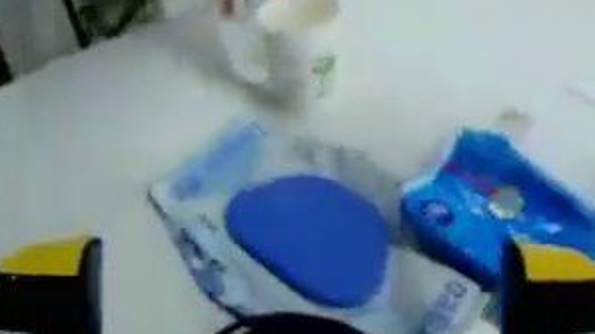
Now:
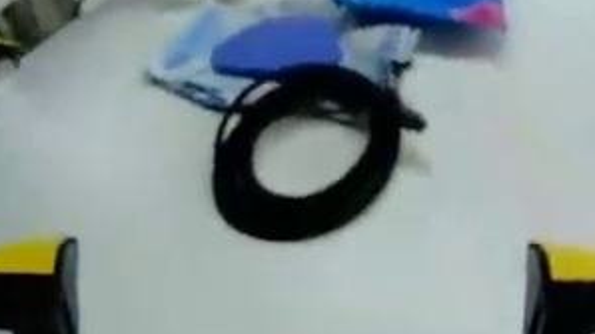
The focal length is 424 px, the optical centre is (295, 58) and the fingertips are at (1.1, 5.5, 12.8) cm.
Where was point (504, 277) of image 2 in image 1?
out of view
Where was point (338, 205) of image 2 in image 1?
out of view
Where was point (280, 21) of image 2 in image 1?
[326, 186]
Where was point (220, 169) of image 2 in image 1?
out of view
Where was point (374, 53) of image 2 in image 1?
[421, 310]
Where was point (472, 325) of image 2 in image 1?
out of view
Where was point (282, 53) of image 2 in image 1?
[310, 245]
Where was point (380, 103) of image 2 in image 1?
out of view
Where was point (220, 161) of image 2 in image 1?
out of view
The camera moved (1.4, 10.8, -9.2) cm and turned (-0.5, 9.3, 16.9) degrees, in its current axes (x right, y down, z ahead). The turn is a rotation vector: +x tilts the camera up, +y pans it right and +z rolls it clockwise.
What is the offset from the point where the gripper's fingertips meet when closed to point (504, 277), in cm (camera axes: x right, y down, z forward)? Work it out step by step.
Match in image 1: out of view, so can't triangulate
Depth by eye ≈ 14.6 cm
Right of the camera ≈ 8.8 cm
Down from the camera ≈ 9.2 cm
From the fingertips = (right, down, depth) − fingertips = (8.8, 9.2, 14.6) − (1.1, 5.5, 12.8) = (7.7, 3.7, 1.8) cm
Between the fingers? no
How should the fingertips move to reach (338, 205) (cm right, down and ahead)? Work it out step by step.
Match in image 1: out of view, so can't triangulate
Depth by eye ≈ 19.5 cm
Right of the camera ≈ 2.1 cm
Down from the camera ≈ 7.0 cm
From the fingertips = (right, down, depth) − fingertips = (2.1, 7.0, 19.5) − (1.1, 5.5, 12.8) = (1.0, 1.5, 6.7) cm
Between the fingers? no
